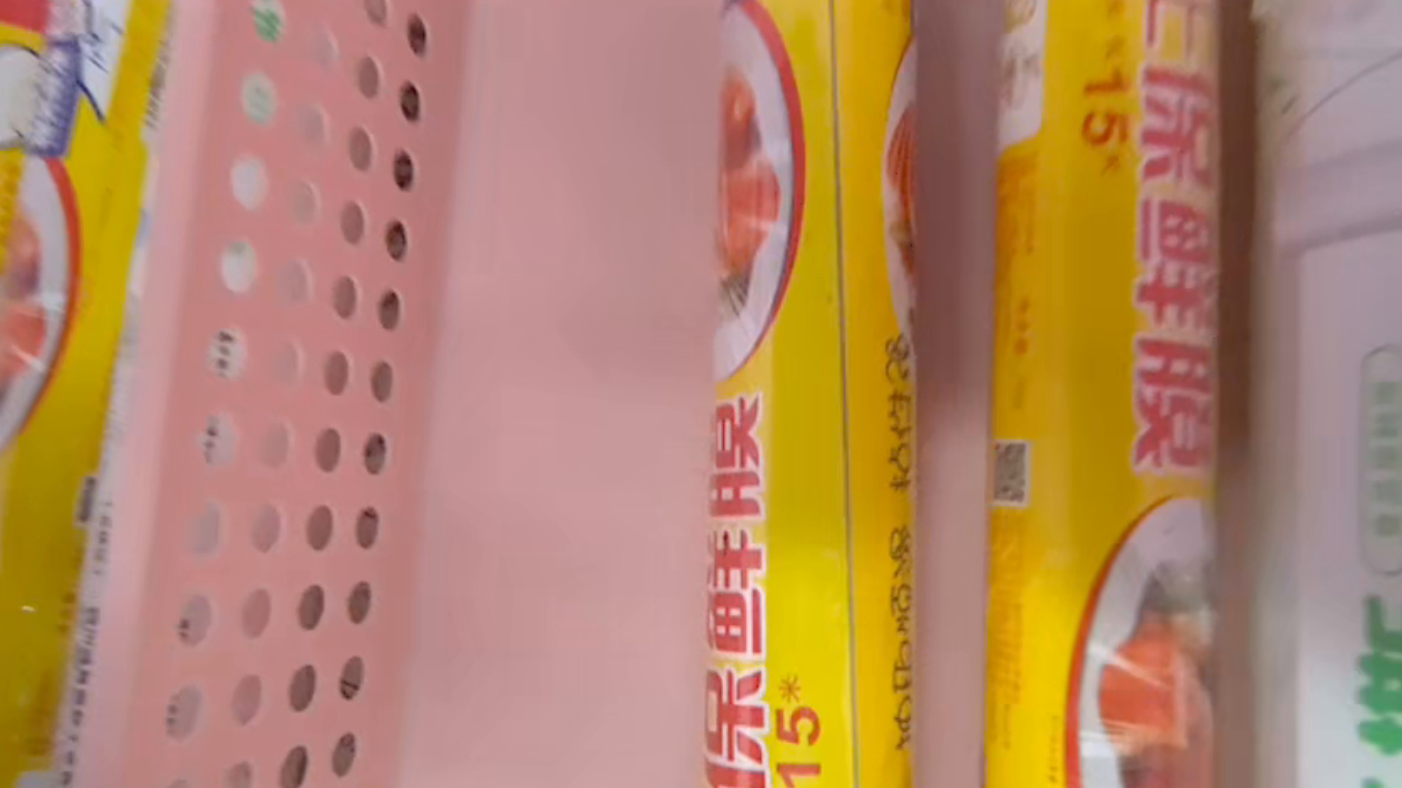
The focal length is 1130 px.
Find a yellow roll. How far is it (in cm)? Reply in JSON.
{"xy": [795, 580], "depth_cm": 19.9}
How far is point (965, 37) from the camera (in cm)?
24.1
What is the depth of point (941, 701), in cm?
22.6
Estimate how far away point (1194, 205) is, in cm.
19.3
